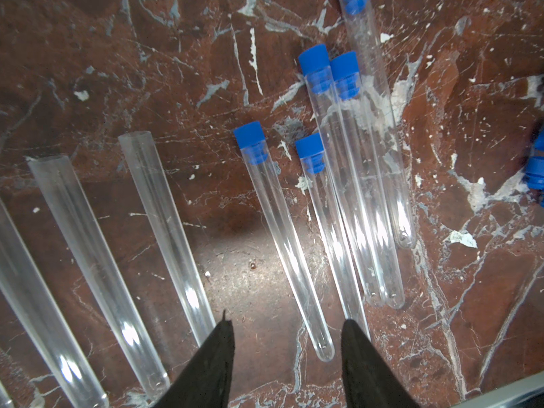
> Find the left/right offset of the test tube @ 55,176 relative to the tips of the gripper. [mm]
left: 123 millimeters
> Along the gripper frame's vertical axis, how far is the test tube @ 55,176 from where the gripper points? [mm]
up: 45 millimeters
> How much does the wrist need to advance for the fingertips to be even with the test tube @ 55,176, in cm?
5.2 centimeters
